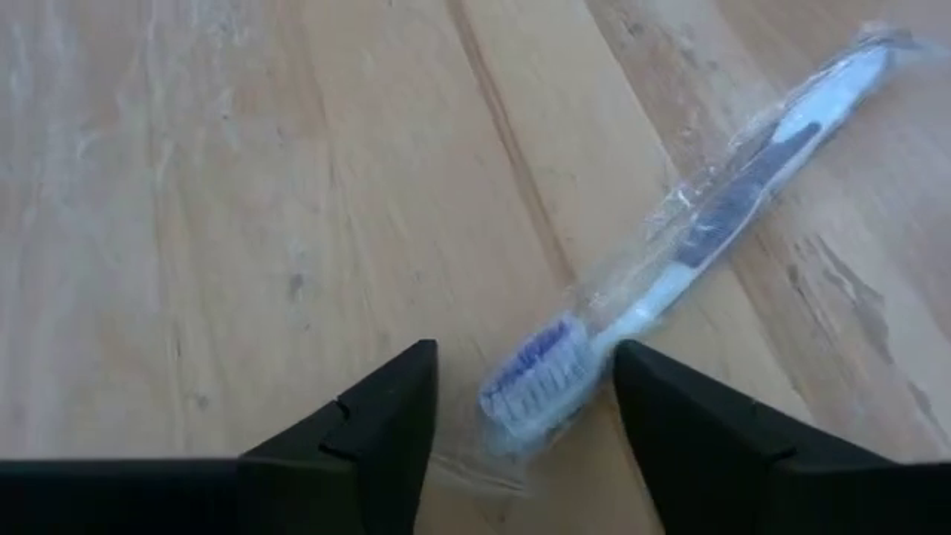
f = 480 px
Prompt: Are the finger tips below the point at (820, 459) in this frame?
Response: No.

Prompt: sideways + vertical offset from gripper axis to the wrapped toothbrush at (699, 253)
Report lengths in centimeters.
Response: Shift 4.2cm to the right and 2.1cm up.

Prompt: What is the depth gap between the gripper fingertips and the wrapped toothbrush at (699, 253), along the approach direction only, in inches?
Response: Something like 0.5in.

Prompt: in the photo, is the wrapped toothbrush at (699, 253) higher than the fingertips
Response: Yes.

